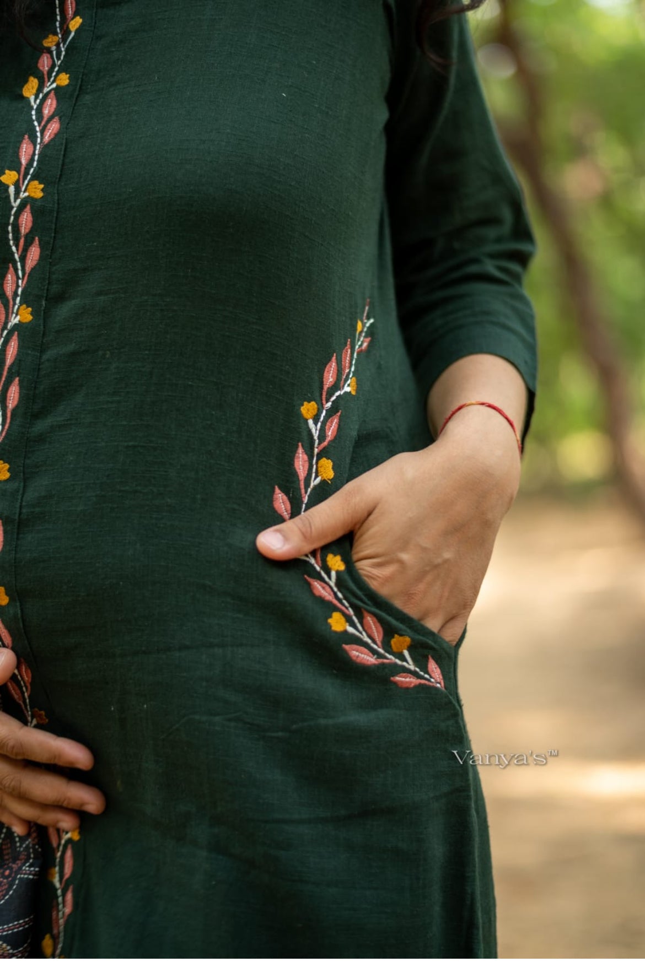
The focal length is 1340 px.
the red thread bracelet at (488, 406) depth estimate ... 84.8 cm
